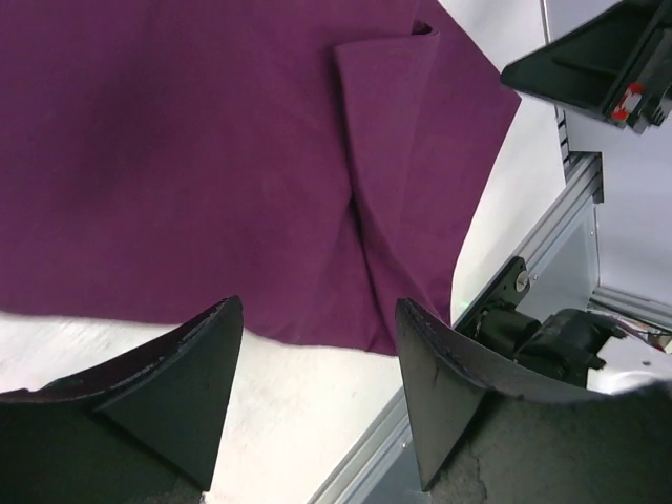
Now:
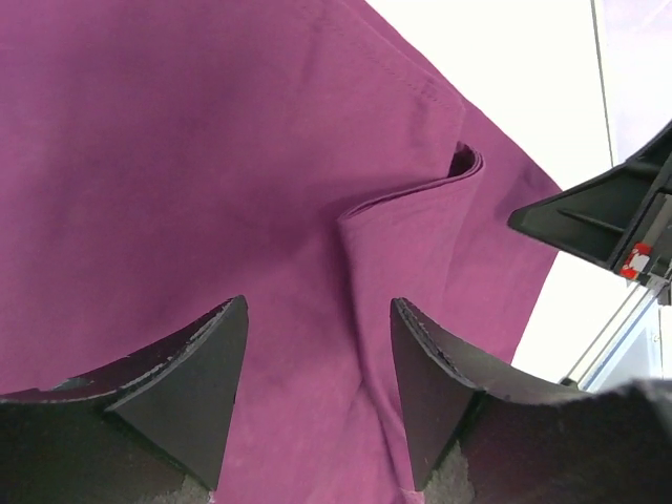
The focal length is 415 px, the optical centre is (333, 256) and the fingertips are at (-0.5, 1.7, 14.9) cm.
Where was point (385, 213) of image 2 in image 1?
[370, 51]
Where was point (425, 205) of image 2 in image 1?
[400, 52]
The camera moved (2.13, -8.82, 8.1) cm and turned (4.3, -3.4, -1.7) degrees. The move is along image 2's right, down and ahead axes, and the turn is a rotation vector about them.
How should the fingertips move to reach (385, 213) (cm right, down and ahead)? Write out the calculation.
Match in image 1: (370, 51)
Lens distortion: small
Without the rotation = (370, 51) rotated by (-4.3, 3.4, 1.7) degrees = (399, 89)
Parallax in y = 89 − 213 = -124 px
Pixels from centre = 89 − 256 = -167 px
Depth = (focal length × move down − pixels from centre × move ahead) / parallax = (415 × (-8.82) − (-167) × 8.1) / (-124) = (-3660.3 − (-1352.7)) / (-124) = -2307.6 / (-124) = 18.6 cm
Right of the camera = (x − centre x) × depth / focal length = (385 − 333) × 18.6 / 415 = 2.3 cm
Down from the camera = (y − centre y) × depth / focal length = (213 − 256) × 18.6 / 415 = -1.9 cm
From the fingertips = (right, down, depth) − fingertips = (2.3, -1.9, 18.6) − (-0.5, 1.7, 14.9) = (2.8, -3.6, 3.7) cm
Between the fingers? no
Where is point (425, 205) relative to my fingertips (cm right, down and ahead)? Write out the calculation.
Match in image 1: (400, 52)
Lens distortion: small
Without the rotation = (400, 52) rotated by (-4.3, 3.4, 1.7) degrees = (428, 90)
Parallax in y = 90 − 205 = -115 px
Pixels from centre = 90 − 256 = -166 px
Depth = (focal length × move down − pixels from centre × move ahead) / parallax = (415 × (-8.82) − (-166) × 8.1) / (-115) = (-3660.3 − (-1344.6)) / (-115) = -2315.7 / (-115) = 20.1 cm
Right of the camera = (x − centre x) × depth / focal length = (425 − 333) × 20.1 / 415 = 4.5 cm
Down from the camera = (y − centre y) × depth / focal length = (205 − 256) × 20.1 / 415 = -2.5 cm
From the fingertips = (right, down, depth) − fingertips = (4.5, -2.5, 20.1) − (-0.5, 1.7, 14.9) = (5.0, -4.2, 5.2) cm
Between the fingers? no
